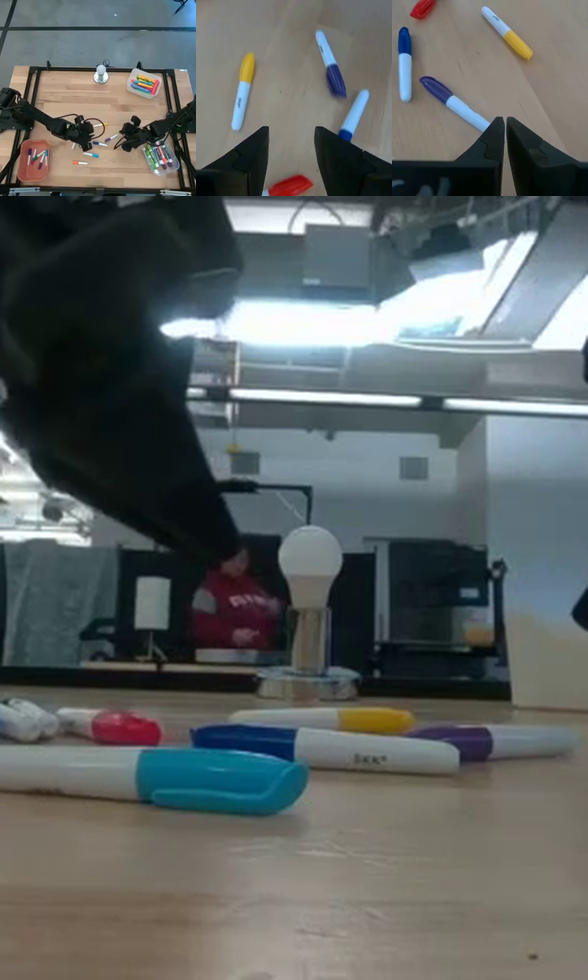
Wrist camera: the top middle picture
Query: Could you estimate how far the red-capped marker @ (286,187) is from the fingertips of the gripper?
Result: 6.9 centimeters from the fingertips.
